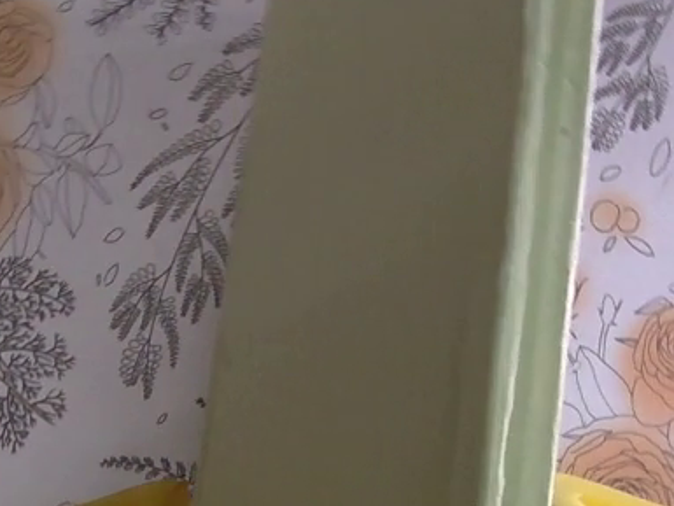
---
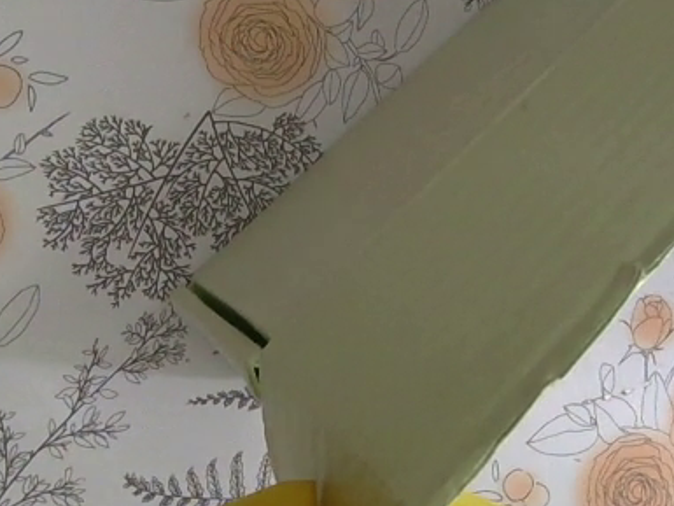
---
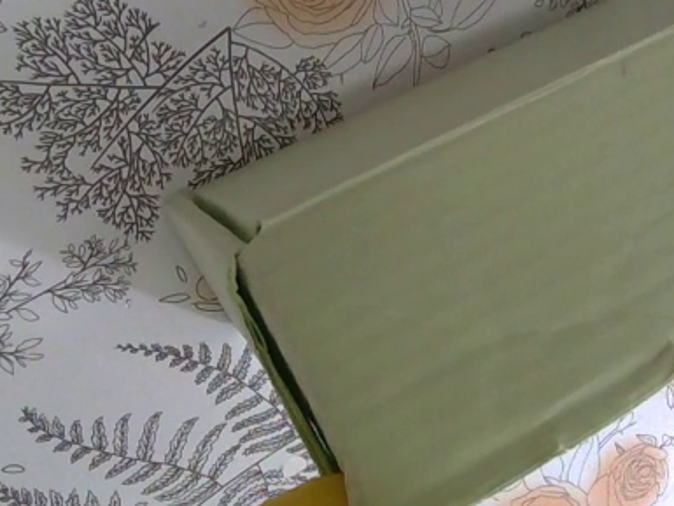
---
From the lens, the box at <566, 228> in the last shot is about 9.6 cm away.
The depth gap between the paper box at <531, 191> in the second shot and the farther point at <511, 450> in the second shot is 12.1 cm.
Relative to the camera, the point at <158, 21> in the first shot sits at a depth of 18.8 cm.
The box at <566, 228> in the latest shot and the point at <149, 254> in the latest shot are 11.6 cm apart.
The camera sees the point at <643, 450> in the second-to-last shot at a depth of 23.0 cm.
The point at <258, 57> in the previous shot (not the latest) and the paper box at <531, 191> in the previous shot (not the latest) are 13.5 cm apart.
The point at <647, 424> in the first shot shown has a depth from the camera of 17.6 cm.
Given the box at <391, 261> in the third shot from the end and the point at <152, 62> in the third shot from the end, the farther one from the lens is the point at <152, 62> in the third shot from the end.
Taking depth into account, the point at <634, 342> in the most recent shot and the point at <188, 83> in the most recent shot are 13.0 cm apart.
